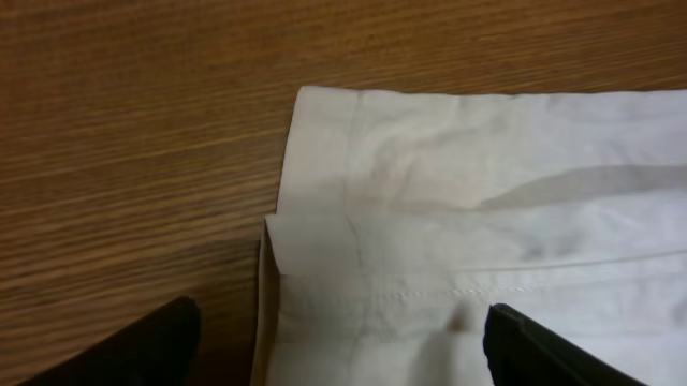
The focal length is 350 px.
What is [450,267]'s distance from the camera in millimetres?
142

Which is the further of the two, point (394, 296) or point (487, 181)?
point (487, 181)

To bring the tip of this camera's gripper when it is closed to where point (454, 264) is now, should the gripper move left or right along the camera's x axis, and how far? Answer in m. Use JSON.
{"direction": "right", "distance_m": 0.046}

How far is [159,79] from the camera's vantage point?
0.160 meters

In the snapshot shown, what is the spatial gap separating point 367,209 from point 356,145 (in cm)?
3.1

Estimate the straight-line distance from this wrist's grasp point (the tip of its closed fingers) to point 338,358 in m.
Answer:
0.040

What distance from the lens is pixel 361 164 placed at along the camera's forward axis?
0.508ft

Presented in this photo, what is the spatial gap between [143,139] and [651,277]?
0.745ft

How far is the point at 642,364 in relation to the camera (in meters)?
0.136

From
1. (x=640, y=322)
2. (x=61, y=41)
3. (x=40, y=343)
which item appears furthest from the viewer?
(x=61, y=41)

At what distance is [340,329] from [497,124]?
0.121m

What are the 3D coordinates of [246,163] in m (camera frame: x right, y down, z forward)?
(-0.042, -0.013, 0.150)

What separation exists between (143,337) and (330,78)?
0.445 ft

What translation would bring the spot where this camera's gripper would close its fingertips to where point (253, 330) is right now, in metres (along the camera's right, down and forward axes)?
(-0.032, 0.016, 0.031)

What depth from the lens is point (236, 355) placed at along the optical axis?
0.404ft

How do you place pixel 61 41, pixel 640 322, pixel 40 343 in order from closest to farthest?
pixel 40 343 → pixel 640 322 → pixel 61 41

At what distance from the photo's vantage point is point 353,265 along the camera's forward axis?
139mm

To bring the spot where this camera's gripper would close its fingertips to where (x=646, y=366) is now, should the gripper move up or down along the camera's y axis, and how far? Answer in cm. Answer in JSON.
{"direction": "down", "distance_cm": 3.4}

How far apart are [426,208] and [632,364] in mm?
100

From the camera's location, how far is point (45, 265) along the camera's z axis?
127 mm

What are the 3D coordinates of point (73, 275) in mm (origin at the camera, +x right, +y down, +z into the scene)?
(-100, 30, 127)

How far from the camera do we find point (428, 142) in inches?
6.40

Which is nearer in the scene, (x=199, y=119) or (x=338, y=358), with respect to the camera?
(x=338, y=358)

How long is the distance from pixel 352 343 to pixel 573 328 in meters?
0.089

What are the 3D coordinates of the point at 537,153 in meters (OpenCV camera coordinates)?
(0.092, -0.019, 0.166)

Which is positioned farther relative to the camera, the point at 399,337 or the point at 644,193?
the point at 644,193

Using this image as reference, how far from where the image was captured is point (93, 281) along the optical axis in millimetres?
127
